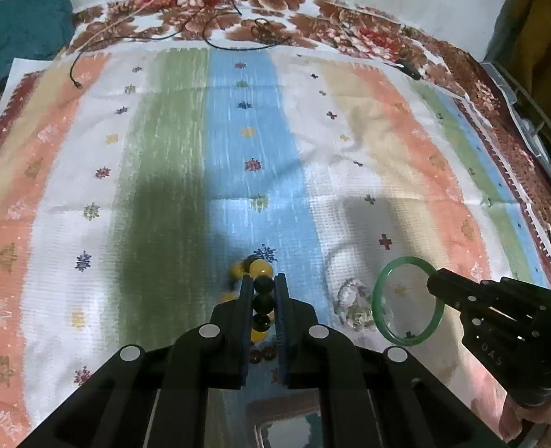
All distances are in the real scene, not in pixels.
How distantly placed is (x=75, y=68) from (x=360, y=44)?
2.410 feet

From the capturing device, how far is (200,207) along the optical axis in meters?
0.262

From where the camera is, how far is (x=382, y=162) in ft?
1.138

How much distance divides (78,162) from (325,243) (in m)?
0.326

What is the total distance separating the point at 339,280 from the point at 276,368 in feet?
0.357

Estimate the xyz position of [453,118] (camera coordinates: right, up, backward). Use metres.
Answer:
(0.487, 0.281, -0.523)

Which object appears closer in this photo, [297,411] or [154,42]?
[297,411]

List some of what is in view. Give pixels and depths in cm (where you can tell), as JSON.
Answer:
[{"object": "teal garment", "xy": [18, 31]}, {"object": "yellow-and-black beaded bracelet", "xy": [263, 300]}, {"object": "floral bedspread", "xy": [279, 18], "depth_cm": 53.5}]

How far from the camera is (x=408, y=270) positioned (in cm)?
27.2

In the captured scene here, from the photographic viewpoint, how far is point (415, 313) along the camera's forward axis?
0.248m

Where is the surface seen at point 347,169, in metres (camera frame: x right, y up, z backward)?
(0.097, 0.073, -0.325)

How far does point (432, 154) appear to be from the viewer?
400 mm

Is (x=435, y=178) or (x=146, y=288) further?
(x=435, y=178)

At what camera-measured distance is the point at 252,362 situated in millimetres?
202

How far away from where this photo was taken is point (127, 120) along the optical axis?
298 mm

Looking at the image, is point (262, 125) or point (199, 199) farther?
point (262, 125)

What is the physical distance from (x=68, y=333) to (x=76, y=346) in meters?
0.015

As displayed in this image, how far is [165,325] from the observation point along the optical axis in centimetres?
19.8
